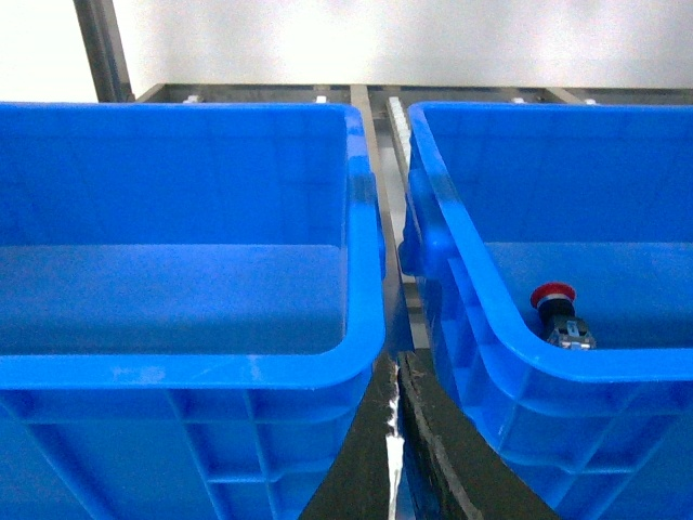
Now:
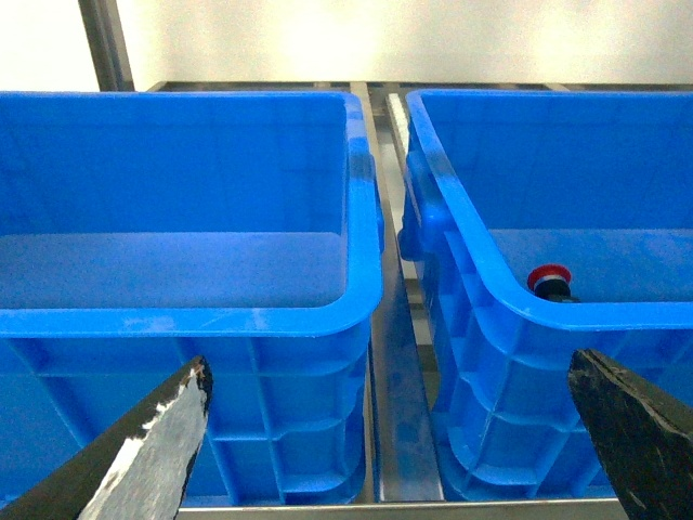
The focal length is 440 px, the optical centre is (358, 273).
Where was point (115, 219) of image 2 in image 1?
[110, 230]
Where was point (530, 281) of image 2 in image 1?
[533, 299]
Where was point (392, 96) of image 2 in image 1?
[392, 100]
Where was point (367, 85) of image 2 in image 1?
[367, 88]
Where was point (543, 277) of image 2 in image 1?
[546, 296]
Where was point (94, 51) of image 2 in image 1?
[91, 53]
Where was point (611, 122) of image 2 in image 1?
[616, 136]
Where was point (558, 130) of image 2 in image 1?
[562, 143]
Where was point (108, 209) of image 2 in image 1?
[103, 221]
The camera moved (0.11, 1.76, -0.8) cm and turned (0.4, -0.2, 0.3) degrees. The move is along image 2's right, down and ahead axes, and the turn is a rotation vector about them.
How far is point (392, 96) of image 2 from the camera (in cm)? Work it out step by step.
Match in image 1: (392, 100)
Lens distortion: small
With the camera's turn undone = (392, 100) rotated by (-0.4, 0.2, -0.3) degrees = (393, 103)
Parallax in y = 103 - 96 = 7 px, too small to triangulate
Estimated depth ≈ 97.0 cm
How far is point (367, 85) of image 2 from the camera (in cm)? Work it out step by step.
Match in image 1: (367, 88)
Lens distortion: small
With the camera's turn undone = (367, 88) rotated by (-0.4, 0.2, -0.3) degrees = (368, 92)
Parallax in y = 92 - 85 = 7 px, too small to triangulate
Estimated depth ≈ 100.2 cm
